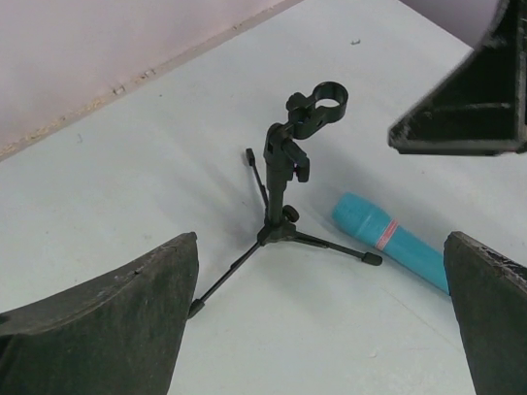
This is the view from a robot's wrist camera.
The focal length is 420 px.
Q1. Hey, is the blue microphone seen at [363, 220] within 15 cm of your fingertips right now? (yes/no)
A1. No

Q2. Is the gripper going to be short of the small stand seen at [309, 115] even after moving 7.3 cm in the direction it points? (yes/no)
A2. Yes

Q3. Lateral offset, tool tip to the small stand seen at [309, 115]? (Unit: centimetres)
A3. About 1.1 cm left, I think.

